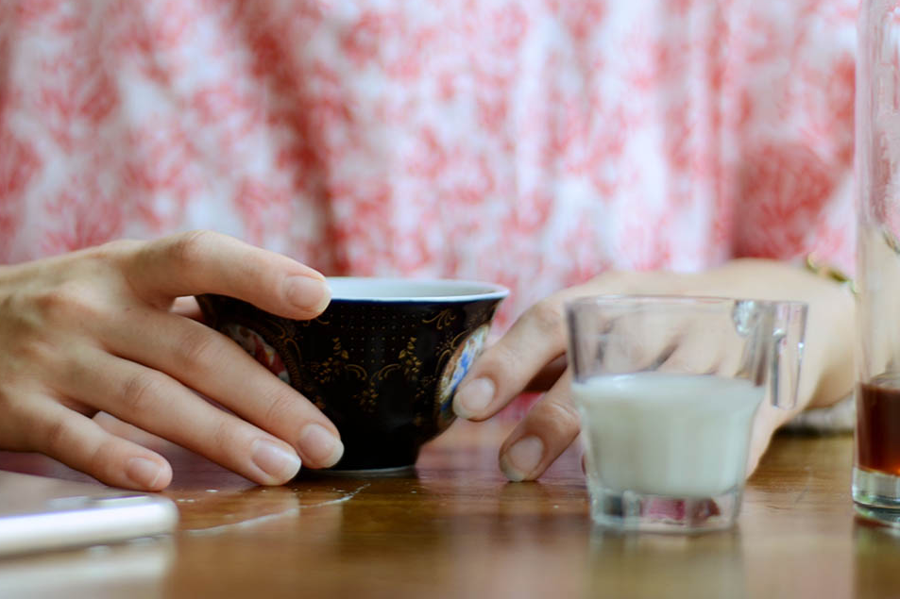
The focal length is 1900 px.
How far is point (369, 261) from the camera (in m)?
0.866
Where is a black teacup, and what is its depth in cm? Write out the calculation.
Pixel: (373, 358)
Edge pixels: (205, 320), (470, 362)
Span in the image = √((470 - 205)² + (362 - 320)²) = 268 px
Actual span ≈ 7.9 cm
Depth = focal length · actual span / span in the image = 1900 · 7.9 / 268 = 56.0 cm
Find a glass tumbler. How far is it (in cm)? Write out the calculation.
Pixel: (675, 402)
Edge pixels: (617, 526), (723, 298)
Span in the image = √((723 - 617)² + (526 - 298)²) = 251 px
Actual span ≈ 6.4 cm
Depth = focal length · actual span / span in the image = 1900 · 6.4 / 251 = 48.4 cm
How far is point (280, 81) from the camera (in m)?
0.884
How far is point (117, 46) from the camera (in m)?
0.879
